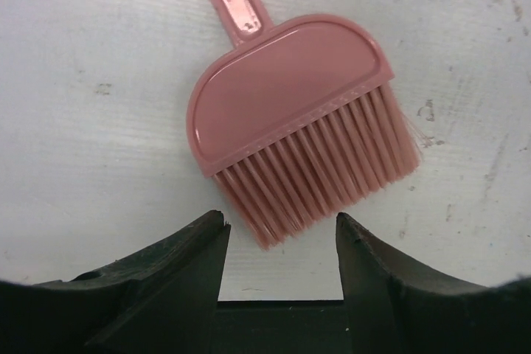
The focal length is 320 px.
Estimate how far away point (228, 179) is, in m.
0.184
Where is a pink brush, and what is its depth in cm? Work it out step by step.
Location: (302, 141)
Edge pixels: (192, 149), (380, 50)
Span in pixels = √((380 - 192)² + (149 - 50)²) = 212 px
Physical span ≈ 11.9 cm
Depth = focal length · physical span / span in pixels = 320 · 11.9 / 212 = 18.0 cm
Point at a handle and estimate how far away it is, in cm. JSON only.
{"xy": [236, 18], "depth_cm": 16.4}
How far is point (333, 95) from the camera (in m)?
0.183
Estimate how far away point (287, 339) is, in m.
0.248
